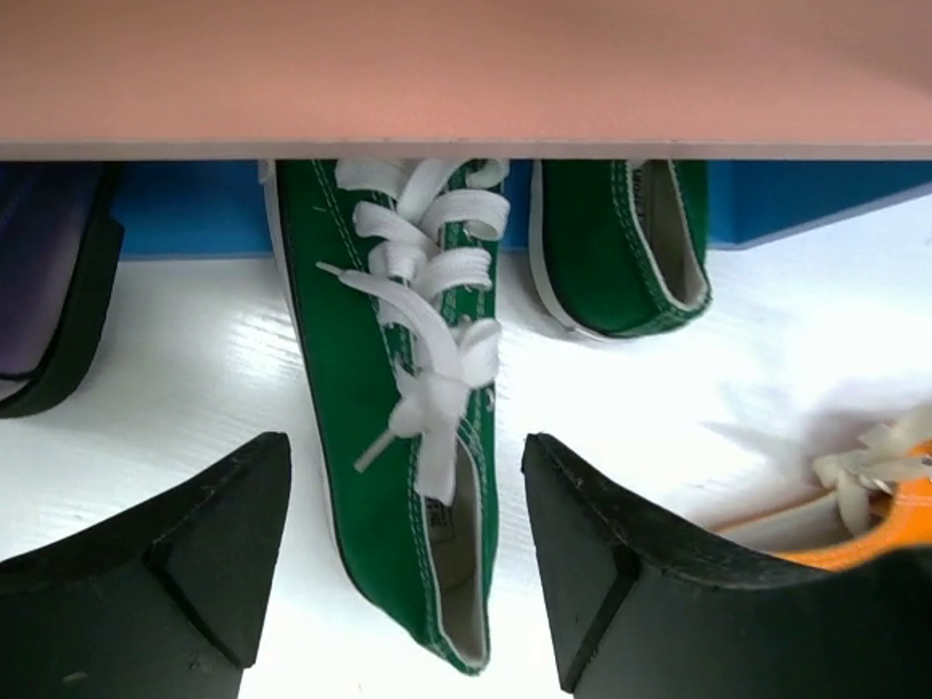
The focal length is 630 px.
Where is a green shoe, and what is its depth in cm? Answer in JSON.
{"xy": [617, 226], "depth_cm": 20.9}
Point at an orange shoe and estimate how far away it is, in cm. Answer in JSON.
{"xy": [882, 496], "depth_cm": 26.7}
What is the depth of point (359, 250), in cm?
19.8
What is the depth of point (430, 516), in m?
0.204
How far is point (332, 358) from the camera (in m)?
0.208
